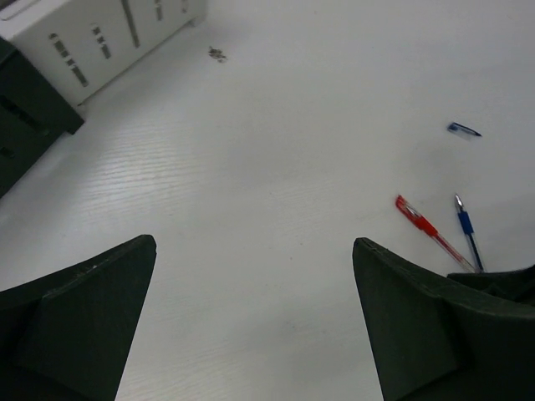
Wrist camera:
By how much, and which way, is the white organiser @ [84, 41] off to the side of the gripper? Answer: Left by 137mm.
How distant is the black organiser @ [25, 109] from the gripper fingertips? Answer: 219mm.
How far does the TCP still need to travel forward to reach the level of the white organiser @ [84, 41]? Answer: 178mm.
